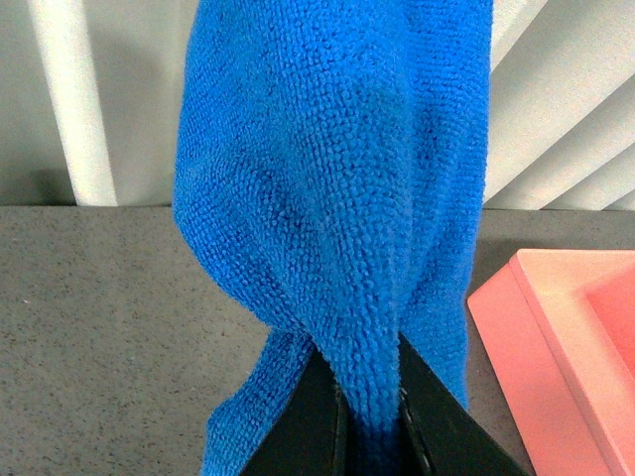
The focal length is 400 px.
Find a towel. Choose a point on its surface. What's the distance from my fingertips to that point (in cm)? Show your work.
Where the fingertips would meet: pixel (351, 327), depth ≈ 10.2 cm
Towel: pixel (328, 197), depth ≈ 7.9 cm
Ahead = object depth − fingertip depth = 7.9 − 10.2 = -2.3 cm
Right of the fingertips ≈ -0.7 cm
Down from the fingertips ≈ -3.1 cm
Straight-line distance = √(ahead² + right² + down²) = √((-2.3)² + (-0.7)² + (-3.1)²) = 3.9 cm
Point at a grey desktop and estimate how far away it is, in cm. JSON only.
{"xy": [99, 327], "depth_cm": 33.9}
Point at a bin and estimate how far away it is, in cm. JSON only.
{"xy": [555, 338], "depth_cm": 36.0}
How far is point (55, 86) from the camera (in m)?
0.287
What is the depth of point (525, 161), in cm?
49.4
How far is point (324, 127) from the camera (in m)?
0.083
